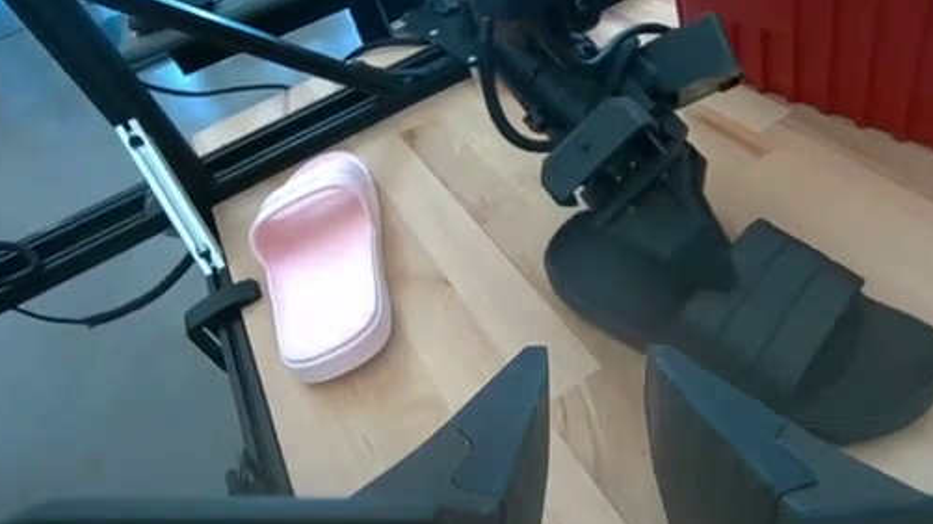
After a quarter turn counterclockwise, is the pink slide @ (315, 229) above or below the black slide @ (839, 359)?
Below
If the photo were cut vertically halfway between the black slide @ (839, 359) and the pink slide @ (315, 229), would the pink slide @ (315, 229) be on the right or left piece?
Left
